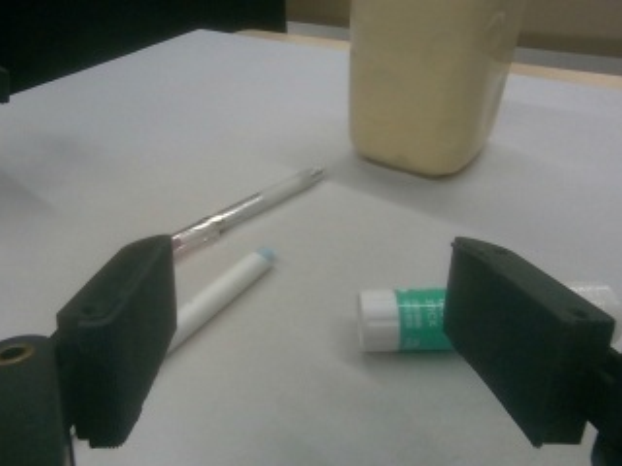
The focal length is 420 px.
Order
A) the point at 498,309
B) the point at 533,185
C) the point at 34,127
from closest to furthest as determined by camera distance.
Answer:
the point at 498,309 < the point at 533,185 < the point at 34,127

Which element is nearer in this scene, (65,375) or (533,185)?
(65,375)

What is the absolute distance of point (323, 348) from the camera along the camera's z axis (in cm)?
18.5

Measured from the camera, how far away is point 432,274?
0.218 meters

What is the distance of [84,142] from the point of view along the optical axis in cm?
35.6

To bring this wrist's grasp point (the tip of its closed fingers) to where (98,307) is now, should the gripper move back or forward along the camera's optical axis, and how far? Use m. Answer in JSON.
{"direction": "back", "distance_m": 0.048}

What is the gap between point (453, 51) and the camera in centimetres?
23.3

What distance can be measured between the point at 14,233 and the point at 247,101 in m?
0.237

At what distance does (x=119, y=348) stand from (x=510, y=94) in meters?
0.409

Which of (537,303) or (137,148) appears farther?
(137,148)

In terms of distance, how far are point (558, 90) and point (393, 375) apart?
0.338 m

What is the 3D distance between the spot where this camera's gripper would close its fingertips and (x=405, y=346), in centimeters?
8.1

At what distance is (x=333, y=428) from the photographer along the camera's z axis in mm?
158

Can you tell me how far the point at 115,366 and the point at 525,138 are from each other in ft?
1.094

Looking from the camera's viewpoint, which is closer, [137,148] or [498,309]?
[498,309]

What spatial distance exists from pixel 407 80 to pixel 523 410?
0.214 m

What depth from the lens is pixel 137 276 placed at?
0.075 m

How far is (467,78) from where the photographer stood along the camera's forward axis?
0.795ft

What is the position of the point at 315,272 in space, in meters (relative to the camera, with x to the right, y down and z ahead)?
(0.002, 0.021, 0.222)

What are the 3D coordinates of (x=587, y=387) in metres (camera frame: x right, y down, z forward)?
(0.045, 0.025, 0.073)

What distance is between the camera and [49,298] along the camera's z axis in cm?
21.2

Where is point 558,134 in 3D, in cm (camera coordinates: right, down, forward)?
(18.0, -7.2, 32.6)

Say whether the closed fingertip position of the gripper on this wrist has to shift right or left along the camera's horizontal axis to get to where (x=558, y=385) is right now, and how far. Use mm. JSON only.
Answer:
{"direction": "right", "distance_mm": 42}

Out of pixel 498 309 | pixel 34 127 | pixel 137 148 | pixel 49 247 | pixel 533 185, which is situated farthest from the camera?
pixel 34 127

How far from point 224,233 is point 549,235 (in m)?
0.179

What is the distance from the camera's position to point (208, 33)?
0.621 meters

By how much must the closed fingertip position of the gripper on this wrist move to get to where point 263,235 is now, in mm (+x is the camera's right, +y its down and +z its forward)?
(-27, -5, 134)
